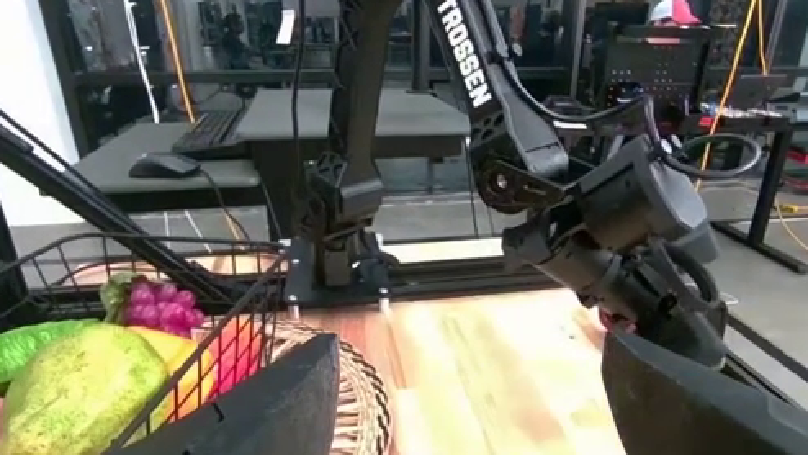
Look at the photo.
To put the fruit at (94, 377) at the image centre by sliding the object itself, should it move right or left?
right
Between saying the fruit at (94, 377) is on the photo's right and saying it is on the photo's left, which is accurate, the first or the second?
the second
